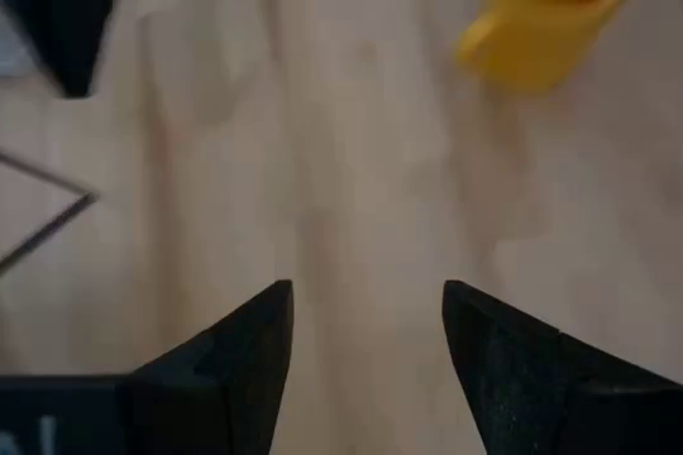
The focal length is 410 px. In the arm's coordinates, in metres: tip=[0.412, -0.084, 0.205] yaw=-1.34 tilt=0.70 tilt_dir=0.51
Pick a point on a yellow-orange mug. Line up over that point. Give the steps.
Yellow-orange mug: at (525, 44)
Where the gripper would land: (417, 343)
Gap right in the picture ≈ 0.086 m
Gap up in the picture ≈ 0.185 m
Picture right, in the arm's axes = (cos(yaw), sin(yaw)) = (cos(-1.34), sin(-1.34)) = (0.229, -0.973)
Picture up, in the arm's axes = (-sin(yaw), cos(yaw)) = (0.973, 0.229)
Move = gap right · picture right + gap up · picture up = 0.086 · (0.229, -0.973) + 0.185 · (0.973, 0.229) = (0.200, -0.041) m
Target = tip + move = (0.412, -0.084) + (0.200, -0.041) = (0.612, -0.125) m
Length of the move = √(0.200² + (-0.041)²) = 0.204 m
Already lined up (within 0.02 m)? 0.204 ≥ 0.02, so no
